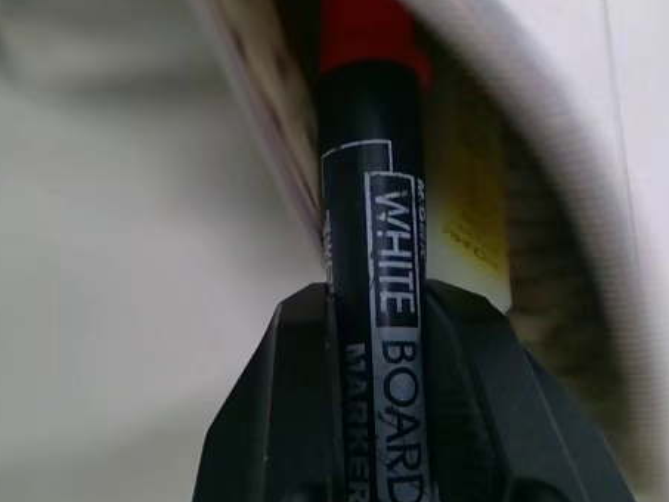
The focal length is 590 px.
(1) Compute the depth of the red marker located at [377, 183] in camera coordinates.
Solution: In this image, the depth of the red marker located at [377, 183] is roughly 92 mm.
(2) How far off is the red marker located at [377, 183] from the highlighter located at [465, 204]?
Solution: The straight-line distance between the highlighter located at [465, 204] and the red marker located at [377, 183] is 30 mm.
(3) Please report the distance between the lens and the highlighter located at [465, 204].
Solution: The scene depth at the highlighter located at [465, 204] is 114 mm.
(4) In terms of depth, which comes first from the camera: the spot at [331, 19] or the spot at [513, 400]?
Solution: Between the spot at [331, 19] and the spot at [513, 400], the one that comes first in depth is the spot at [513, 400].
